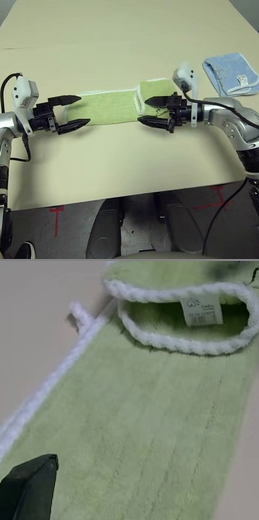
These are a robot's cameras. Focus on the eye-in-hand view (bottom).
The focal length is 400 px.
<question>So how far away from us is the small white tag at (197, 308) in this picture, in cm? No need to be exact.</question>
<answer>28</answer>
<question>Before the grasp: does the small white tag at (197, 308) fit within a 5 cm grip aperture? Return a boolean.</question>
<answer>True</answer>
